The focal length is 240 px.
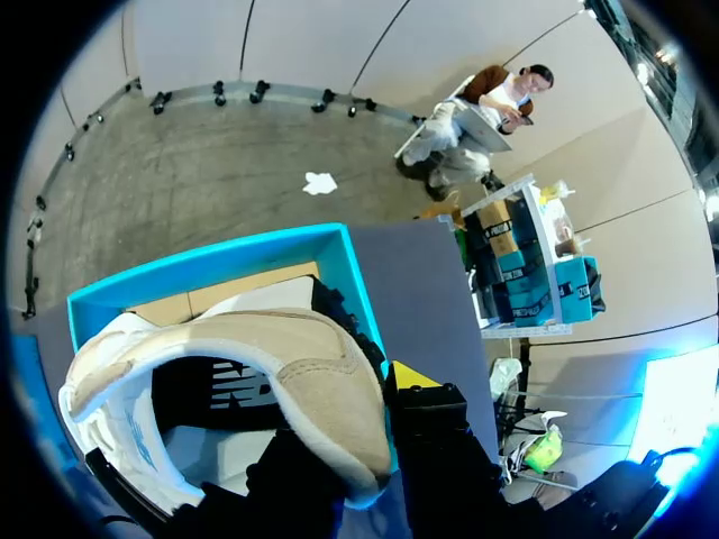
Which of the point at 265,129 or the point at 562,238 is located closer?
the point at 562,238

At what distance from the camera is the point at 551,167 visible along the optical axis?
1384 mm

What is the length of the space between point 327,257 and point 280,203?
1.004 meters

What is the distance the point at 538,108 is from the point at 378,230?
5.905 ft

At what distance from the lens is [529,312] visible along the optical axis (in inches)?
42.48

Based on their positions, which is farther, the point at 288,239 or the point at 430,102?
the point at 430,102

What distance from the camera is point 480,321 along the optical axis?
136.2 cm

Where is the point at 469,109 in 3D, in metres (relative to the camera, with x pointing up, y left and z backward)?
(0.781, -0.437, -0.844)

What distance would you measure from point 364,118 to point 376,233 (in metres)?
1.561

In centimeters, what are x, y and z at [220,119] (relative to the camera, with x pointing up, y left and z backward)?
(101.3, 100.2, -103.2)

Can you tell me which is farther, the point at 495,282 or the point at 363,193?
the point at 363,193

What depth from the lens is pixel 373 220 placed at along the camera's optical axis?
4.460ft

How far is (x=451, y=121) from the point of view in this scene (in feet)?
3.329

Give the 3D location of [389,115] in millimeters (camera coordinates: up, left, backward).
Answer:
(1338, -112, -1639)

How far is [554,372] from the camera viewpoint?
1.365m

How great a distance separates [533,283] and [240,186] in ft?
5.444

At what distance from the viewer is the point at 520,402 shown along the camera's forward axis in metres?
1.557

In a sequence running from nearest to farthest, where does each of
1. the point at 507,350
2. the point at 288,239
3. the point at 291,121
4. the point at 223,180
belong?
the point at 288,239 < the point at 223,180 < the point at 291,121 < the point at 507,350

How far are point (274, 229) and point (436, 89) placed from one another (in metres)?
1.540

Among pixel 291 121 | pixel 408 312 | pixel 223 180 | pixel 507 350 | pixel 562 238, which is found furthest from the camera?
pixel 507 350

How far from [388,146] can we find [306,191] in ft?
2.477

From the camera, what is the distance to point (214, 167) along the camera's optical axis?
38.97 inches

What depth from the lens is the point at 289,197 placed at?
116.2 centimetres
